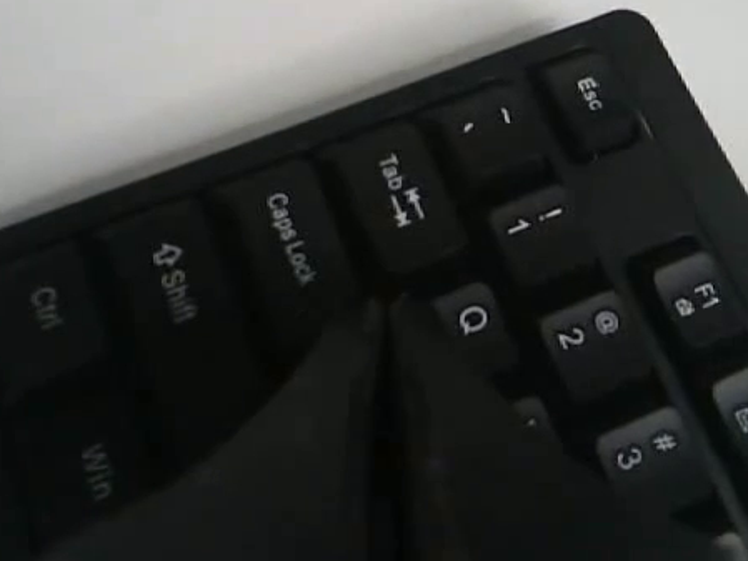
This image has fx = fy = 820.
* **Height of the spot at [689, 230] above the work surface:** 1.9 cm.
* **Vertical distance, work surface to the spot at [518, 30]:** 0.0 cm.
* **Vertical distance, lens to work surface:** 14.5 cm.
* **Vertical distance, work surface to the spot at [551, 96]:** 1.8 cm.
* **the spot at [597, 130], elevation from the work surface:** 1.9 cm.
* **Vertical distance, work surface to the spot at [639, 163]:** 1.8 cm.
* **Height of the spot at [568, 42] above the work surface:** 1.6 cm.
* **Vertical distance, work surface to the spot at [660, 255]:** 1.9 cm.
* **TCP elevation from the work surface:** 2.2 cm.
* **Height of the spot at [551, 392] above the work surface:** 1.9 cm.
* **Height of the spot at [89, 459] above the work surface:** 1.6 cm.
